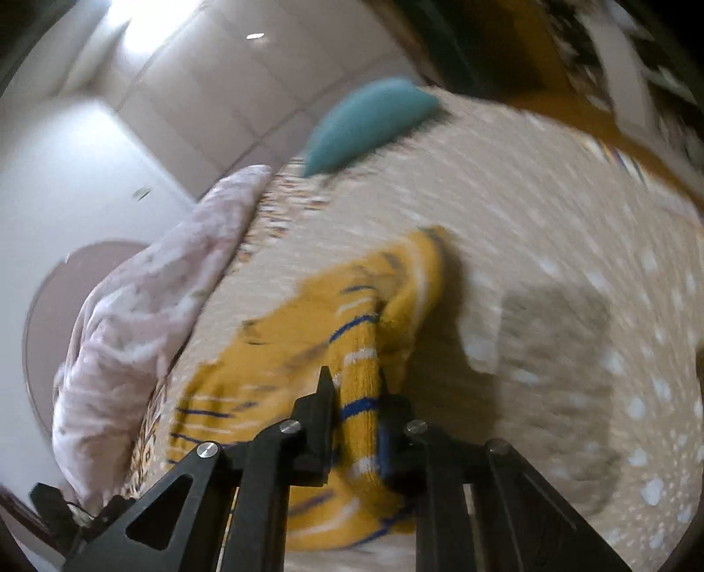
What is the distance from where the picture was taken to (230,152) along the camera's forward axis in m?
1.807

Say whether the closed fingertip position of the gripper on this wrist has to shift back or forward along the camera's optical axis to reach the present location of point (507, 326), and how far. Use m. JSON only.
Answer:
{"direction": "forward", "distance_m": 0.050}

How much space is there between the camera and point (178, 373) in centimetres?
51.4

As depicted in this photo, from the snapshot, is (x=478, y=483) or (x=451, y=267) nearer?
(x=478, y=483)

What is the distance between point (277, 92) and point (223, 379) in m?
2.056

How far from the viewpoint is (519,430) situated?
13.2cm

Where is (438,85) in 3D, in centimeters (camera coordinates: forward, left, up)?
(187.2, -88.4, 211.5)

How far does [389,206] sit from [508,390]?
1.053 ft

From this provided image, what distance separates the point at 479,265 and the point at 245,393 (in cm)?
28.8

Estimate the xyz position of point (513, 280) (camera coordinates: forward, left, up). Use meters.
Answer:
(0.197, -0.140, 0.020)

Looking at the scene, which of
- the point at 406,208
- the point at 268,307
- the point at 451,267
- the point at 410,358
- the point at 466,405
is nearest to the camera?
the point at 466,405

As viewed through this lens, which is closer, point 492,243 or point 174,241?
point 492,243

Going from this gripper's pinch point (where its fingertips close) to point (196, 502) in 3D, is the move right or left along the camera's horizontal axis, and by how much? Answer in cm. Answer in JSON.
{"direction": "left", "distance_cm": 3.8}

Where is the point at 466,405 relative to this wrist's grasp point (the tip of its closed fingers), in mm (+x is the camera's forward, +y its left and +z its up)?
(36, -81, -33)

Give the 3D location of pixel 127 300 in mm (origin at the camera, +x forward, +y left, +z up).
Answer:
(537, 577, 10)

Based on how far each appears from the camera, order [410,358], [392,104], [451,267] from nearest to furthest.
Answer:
[410,358] < [451,267] < [392,104]

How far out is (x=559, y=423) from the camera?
11.6 centimetres

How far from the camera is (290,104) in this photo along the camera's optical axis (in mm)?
1579

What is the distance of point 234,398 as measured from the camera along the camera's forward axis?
0.296m

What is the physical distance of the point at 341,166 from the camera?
2.192 feet

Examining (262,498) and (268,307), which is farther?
(268,307)

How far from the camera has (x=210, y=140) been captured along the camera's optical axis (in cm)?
170.6

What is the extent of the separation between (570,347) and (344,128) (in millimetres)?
680

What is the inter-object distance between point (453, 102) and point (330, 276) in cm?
72.3

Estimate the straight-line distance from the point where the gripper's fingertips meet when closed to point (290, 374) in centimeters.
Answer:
15.5

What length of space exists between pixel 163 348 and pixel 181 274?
218mm

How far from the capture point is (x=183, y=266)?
0.660m
